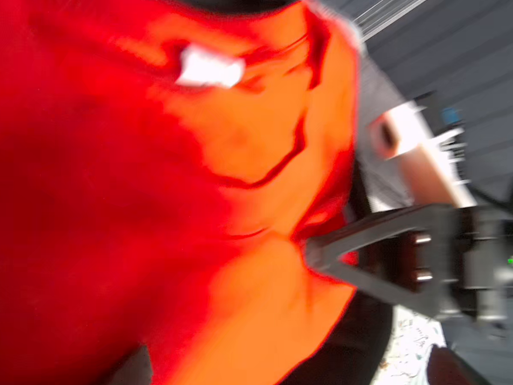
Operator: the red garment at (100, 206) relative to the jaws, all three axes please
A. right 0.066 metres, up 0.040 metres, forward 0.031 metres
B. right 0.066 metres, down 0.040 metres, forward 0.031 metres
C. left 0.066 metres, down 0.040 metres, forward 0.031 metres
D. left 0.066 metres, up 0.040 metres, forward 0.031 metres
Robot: D. left 0.066 metres, up 0.040 metres, forward 0.031 metres
